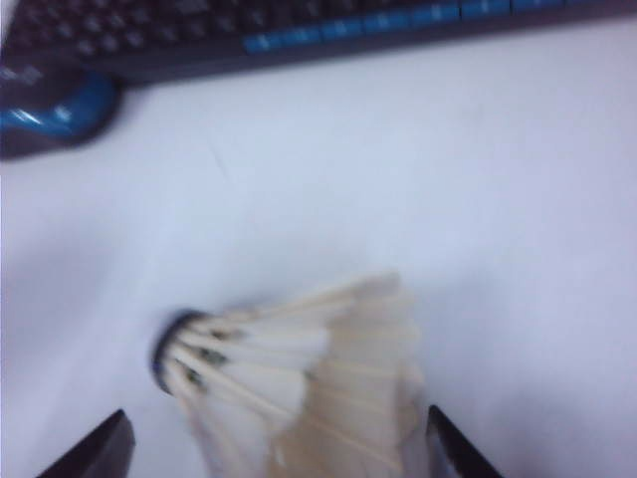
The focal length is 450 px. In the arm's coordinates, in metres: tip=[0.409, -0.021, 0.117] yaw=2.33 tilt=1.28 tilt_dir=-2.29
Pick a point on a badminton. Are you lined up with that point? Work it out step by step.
Badminton: pixel (300, 382)
Where the gripper would land, going straight down: (333, 465)
Offset right in the image: about -0.009 m
Offset up in the image: about 0.022 m
Image right, in the arm's axes = (cos(yaw), sin(yaw)) = (cos(2.33), sin(2.33)) = (-0.688, 0.725)
Image up, in the arm's axes = (-sin(yaw), cos(yaw)) = (-0.725, -0.688)
Move = offset right * image right + offset up * image up = -0.009 * (-0.688, 0.725) + 0.022 * (-0.725, -0.688) = (-0.010, -0.022) m
Goal = tip + move = (0.409, -0.021) + (-0.010, -0.022) = (0.399, -0.043) m
Length of the move = sqrt((-0.010)^2 + (-0.022)^2) = 0.024 m
Lined up (within 0.02 m)? 0.024 >= 0.02, so no
